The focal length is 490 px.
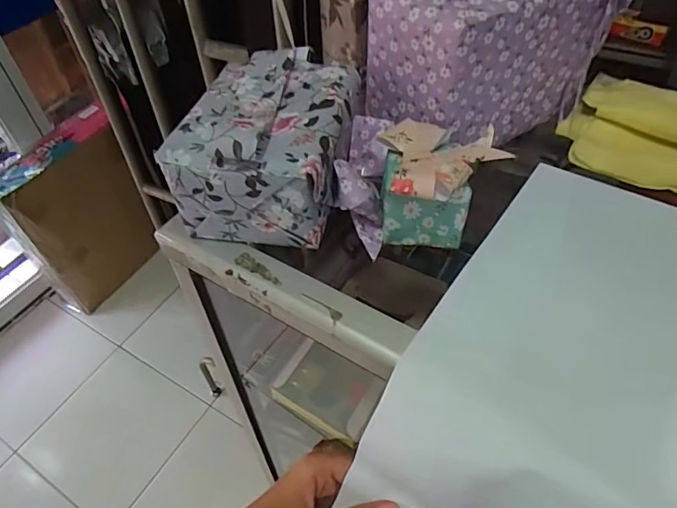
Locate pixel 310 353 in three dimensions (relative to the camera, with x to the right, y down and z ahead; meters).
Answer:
(-0.031, 0.108, 0.540)

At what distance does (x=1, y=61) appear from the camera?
1365 mm

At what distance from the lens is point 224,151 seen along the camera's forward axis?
0.325m

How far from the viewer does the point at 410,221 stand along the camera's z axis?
362 mm

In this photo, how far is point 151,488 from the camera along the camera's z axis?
1.233 meters

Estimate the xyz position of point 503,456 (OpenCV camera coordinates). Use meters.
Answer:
(0.096, 0.118, 0.294)

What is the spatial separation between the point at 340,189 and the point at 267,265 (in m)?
0.079

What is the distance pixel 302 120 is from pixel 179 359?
139.7 cm

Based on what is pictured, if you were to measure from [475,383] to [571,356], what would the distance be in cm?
6.6

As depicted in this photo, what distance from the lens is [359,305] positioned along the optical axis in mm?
347

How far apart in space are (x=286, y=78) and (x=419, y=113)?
0.111 m

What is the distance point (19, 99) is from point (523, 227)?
5.217 ft

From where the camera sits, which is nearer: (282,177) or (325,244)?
(282,177)

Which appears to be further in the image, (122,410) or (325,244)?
(122,410)

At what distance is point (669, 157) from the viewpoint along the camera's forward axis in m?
0.423

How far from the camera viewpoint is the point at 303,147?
0.339 m

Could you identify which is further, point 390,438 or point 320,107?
point 320,107

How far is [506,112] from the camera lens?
16.78 inches

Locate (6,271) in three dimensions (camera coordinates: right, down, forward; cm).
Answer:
(-122.2, 6.3, 175.6)

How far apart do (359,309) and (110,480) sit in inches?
53.46

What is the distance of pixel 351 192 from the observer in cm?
36.3

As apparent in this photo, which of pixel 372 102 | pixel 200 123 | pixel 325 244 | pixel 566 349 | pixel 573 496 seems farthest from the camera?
pixel 325 244

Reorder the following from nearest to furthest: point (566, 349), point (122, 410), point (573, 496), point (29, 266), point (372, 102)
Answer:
point (573, 496) < point (566, 349) < point (372, 102) < point (122, 410) < point (29, 266)
